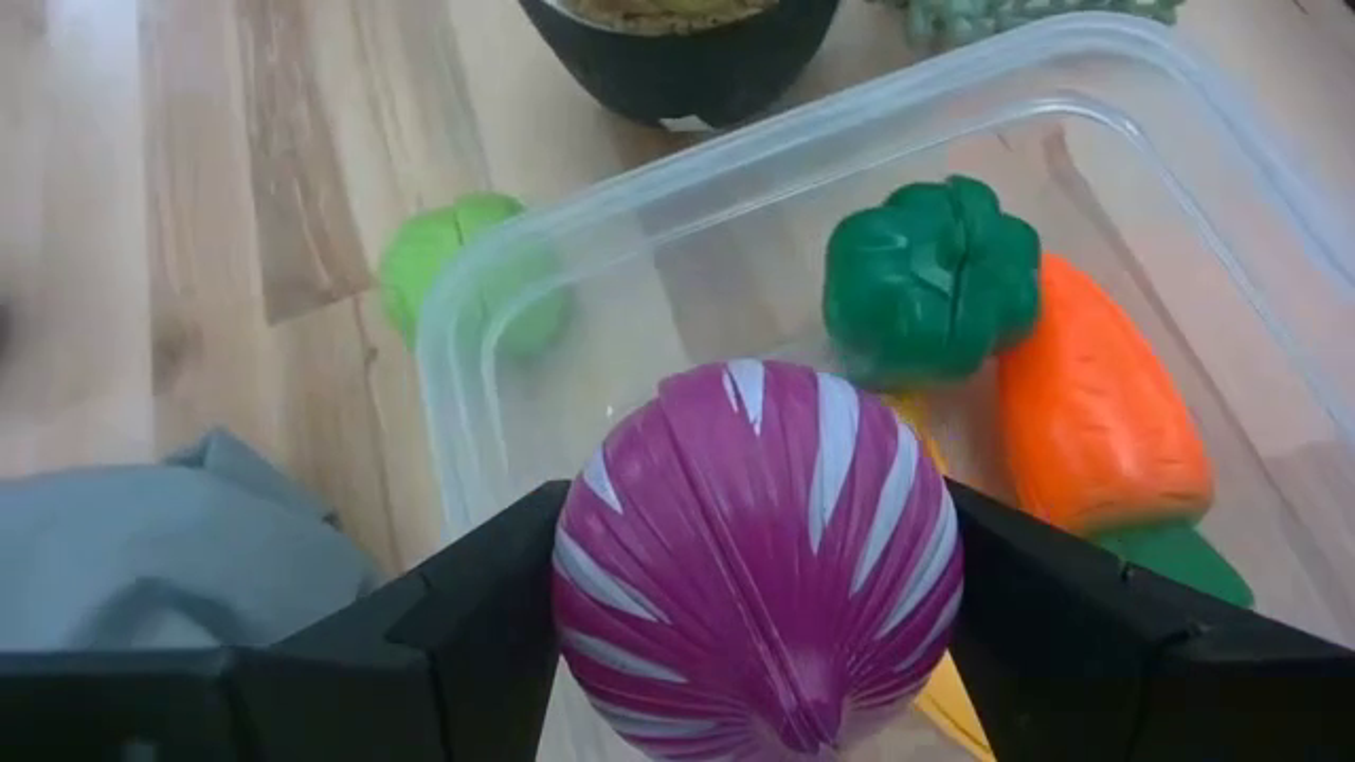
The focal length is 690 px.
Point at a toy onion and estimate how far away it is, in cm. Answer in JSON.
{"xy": [759, 564], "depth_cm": 7.2}
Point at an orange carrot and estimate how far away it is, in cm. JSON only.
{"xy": [1108, 462], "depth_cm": 14.2}
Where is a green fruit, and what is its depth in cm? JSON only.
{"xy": [445, 229], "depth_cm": 18.7}
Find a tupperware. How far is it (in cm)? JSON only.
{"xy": [670, 225], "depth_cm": 15.2}
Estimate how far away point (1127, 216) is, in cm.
19.9
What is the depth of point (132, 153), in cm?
26.8
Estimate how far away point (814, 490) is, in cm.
7.4
